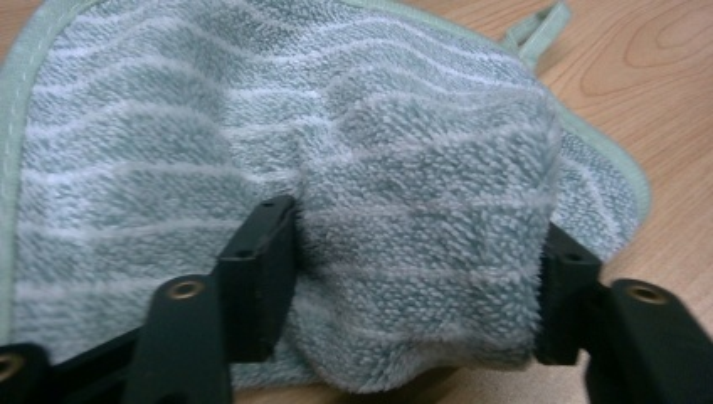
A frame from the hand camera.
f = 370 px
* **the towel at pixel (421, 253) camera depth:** 0.073m
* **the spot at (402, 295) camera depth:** 0.074m
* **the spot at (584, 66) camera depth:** 0.157m
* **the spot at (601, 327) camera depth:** 0.064m
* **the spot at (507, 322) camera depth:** 0.067m
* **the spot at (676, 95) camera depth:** 0.149m
